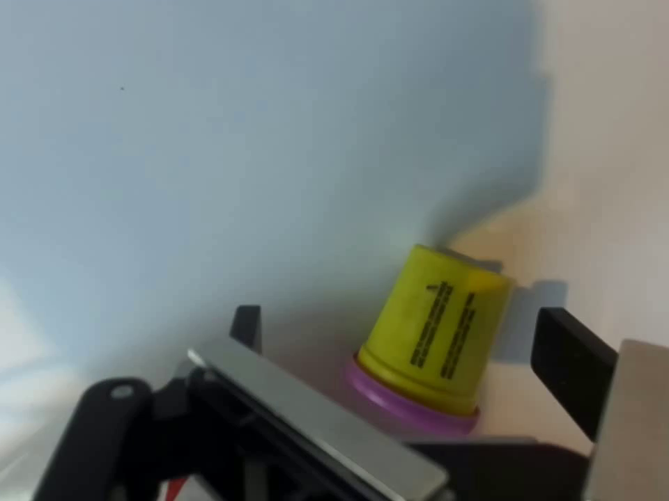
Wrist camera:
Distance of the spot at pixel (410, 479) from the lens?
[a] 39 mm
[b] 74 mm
b
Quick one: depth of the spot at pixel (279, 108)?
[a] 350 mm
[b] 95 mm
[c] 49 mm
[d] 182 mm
d
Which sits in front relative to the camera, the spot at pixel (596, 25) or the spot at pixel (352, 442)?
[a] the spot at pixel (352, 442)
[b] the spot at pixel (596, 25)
a
